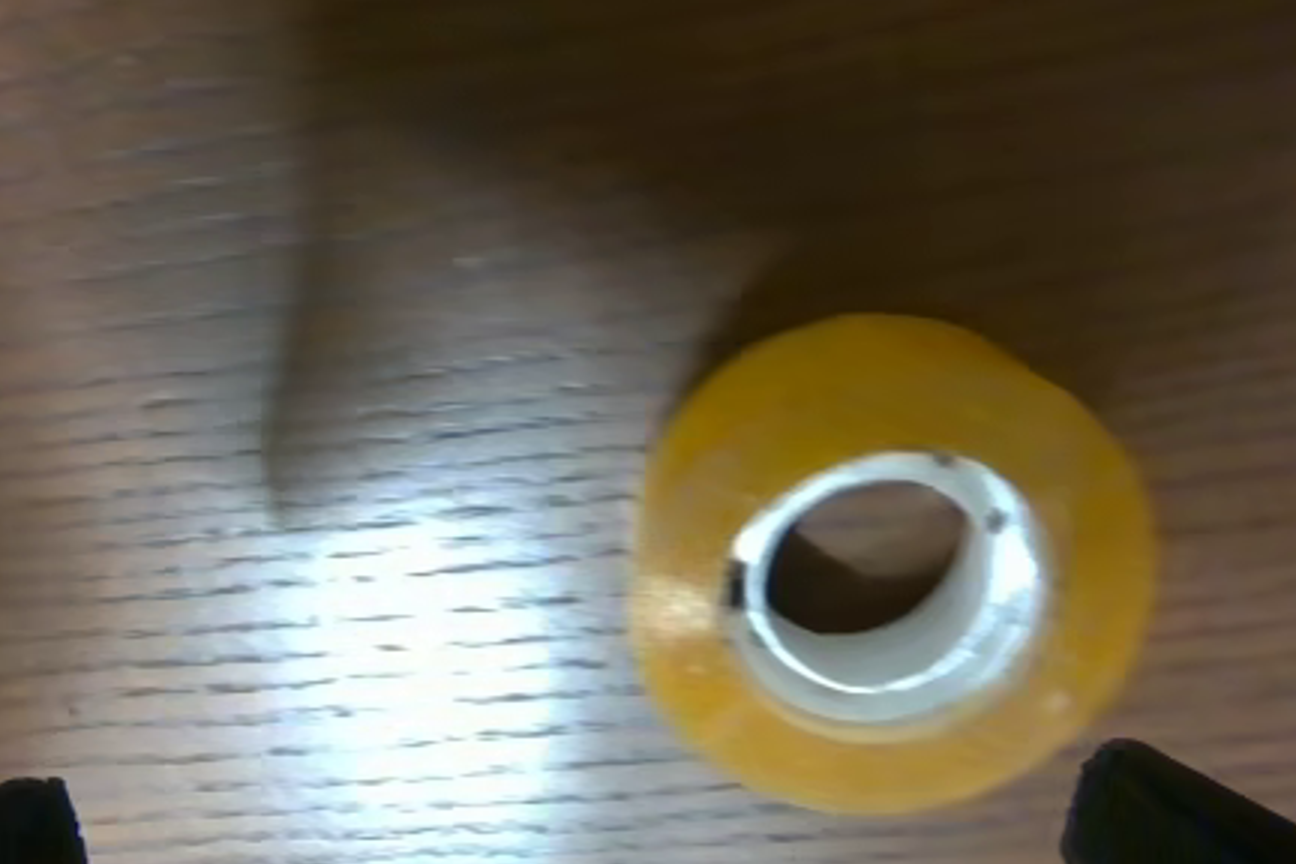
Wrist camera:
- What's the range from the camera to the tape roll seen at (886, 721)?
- 4.5 inches
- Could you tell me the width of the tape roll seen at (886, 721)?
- 2.1 inches
